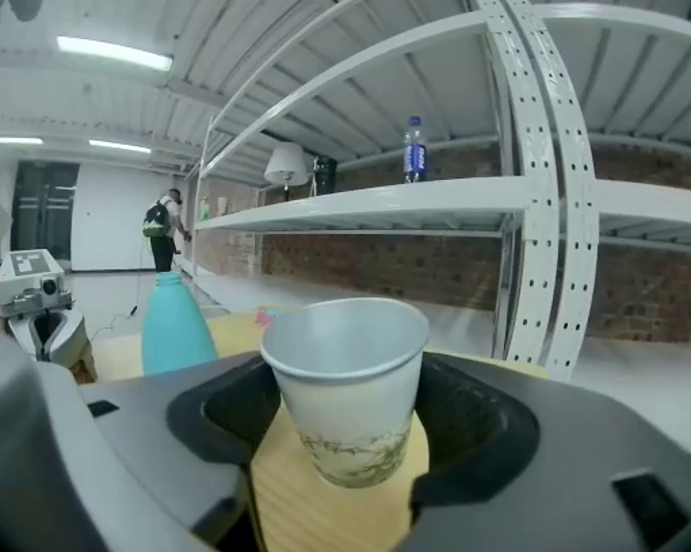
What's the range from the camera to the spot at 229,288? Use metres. Approximately 1.219 m.
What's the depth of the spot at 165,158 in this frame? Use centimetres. Approximately 332.2 cm.
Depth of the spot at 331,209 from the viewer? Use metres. Approximately 0.466 m.
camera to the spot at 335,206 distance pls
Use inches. Approximately 18.0 in.
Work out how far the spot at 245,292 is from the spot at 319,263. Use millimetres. Approximately 537 mm.
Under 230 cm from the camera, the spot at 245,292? Yes.
